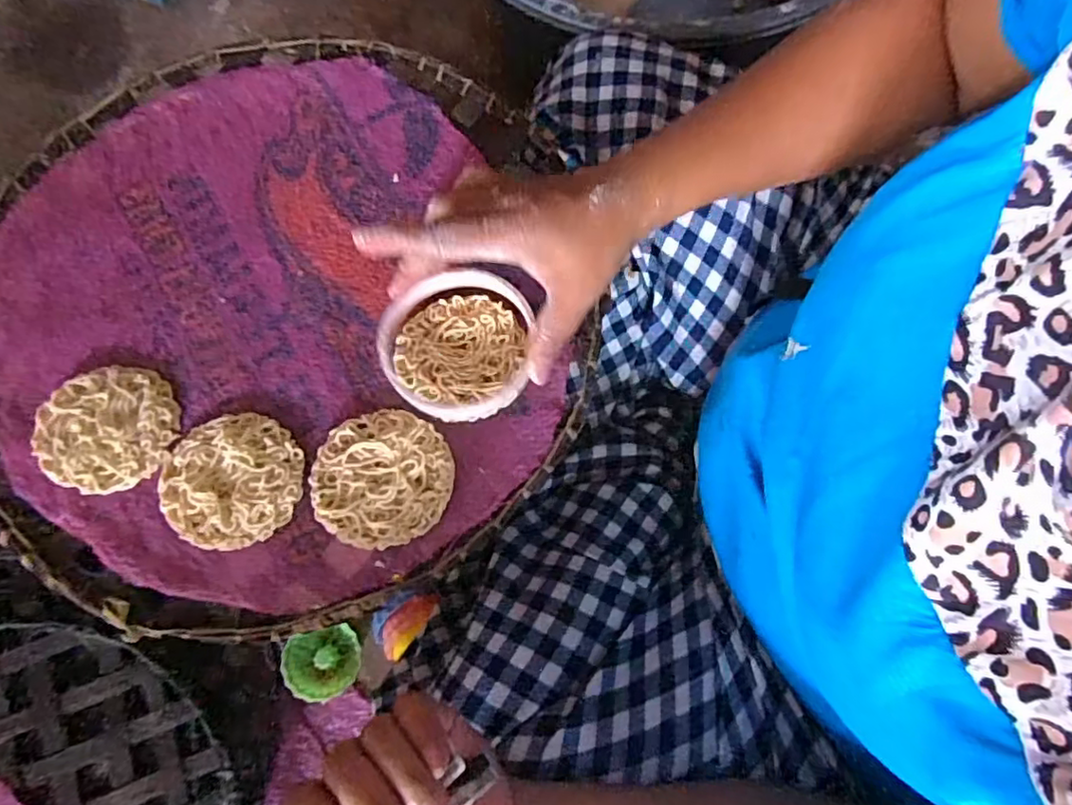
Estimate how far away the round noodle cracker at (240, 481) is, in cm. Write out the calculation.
Opposite edges: (157, 481), (304, 481)
True size ≈ 8.2 cm
Size in the image = 304 - 157 = 147 px
Focal length ≈ 610 px
Depth = focal length × true size / size in the image = 610 × 8.2 / 147 = 34.0 cm
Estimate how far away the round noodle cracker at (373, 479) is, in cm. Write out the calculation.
Opposite edges: (308, 477), (455, 477)
True size ≈ 8.2 cm
Size in the image = 455 - 308 = 147 px
Depth = focal length × true size / size in the image = 610 × 8.2 / 147 = 34.0 cm
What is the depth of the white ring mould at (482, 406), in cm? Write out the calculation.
Opposite edges: (377, 328), (532, 328)
True size ≈ 8.8 cm
Size in the image = 532 - 377 = 155 px
Depth = focal length × true size / size in the image = 610 × 8.8 / 155 = 34.6 cm
